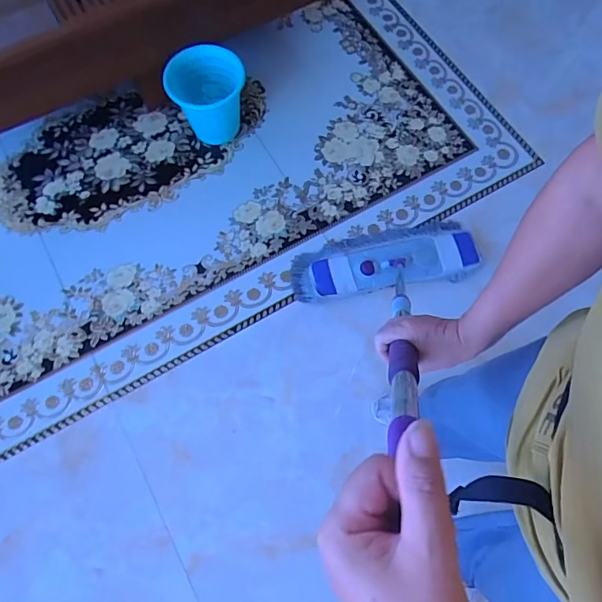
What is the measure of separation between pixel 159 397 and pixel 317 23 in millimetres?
1504

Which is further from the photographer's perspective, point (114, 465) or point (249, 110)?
point (249, 110)

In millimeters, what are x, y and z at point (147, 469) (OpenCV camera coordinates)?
(-410, 450, 1192)

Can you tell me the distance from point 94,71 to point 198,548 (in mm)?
1573

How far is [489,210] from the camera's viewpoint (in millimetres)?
1409

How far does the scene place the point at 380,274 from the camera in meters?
1.346

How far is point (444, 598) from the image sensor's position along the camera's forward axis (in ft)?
0.609

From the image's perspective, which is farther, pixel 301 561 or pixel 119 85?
pixel 119 85

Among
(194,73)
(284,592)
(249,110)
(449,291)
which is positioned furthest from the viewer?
(249,110)

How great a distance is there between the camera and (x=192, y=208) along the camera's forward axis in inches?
58.41

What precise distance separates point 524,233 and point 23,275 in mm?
1455

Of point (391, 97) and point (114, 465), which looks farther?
point (391, 97)

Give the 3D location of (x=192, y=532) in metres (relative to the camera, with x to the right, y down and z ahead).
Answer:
(-0.276, 0.587, 1.133)

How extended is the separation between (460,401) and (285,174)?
1.036 meters

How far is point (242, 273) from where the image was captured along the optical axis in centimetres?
139.4

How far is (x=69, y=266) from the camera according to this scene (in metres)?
1.398

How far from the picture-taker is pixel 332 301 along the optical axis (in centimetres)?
132.6

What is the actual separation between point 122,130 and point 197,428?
1.097m

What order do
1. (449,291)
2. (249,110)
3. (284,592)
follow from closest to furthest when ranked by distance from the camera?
(284,592), (449,291), (249,110)

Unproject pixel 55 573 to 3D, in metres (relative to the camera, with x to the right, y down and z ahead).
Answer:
(-0.610, 0.679, 1.111)

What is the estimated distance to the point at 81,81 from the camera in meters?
1.638

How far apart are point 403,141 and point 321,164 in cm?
28.9

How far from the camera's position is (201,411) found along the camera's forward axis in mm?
1233
